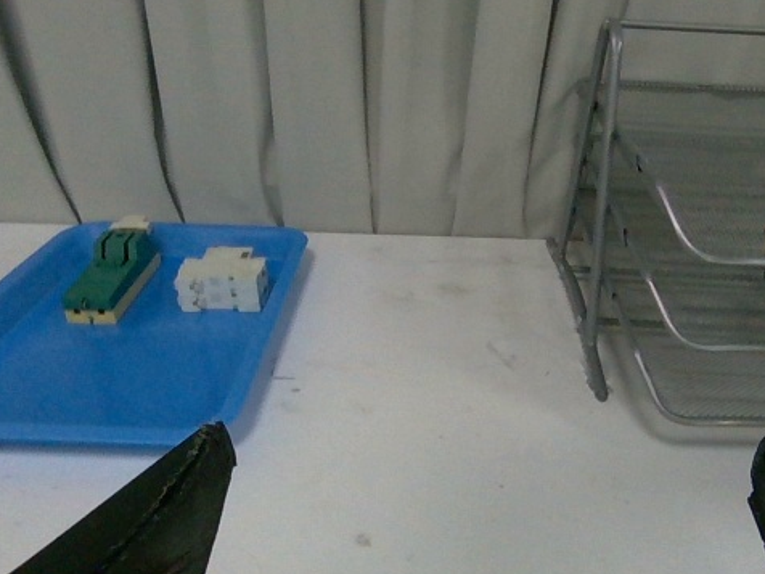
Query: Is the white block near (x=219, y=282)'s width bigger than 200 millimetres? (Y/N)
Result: N
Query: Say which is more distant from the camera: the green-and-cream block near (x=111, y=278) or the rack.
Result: The green-and-cream block
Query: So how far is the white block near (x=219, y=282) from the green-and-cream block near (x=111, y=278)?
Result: 106 millimetres
